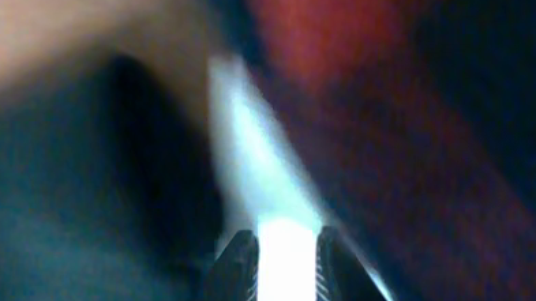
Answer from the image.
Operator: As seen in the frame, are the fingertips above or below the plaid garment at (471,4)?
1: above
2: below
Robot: 2: below
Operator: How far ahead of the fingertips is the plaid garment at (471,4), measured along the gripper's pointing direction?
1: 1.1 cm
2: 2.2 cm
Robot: 2: 2.2 cm
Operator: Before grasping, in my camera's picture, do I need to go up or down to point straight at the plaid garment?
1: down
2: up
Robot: 2: up
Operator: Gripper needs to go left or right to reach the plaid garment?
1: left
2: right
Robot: 2: right
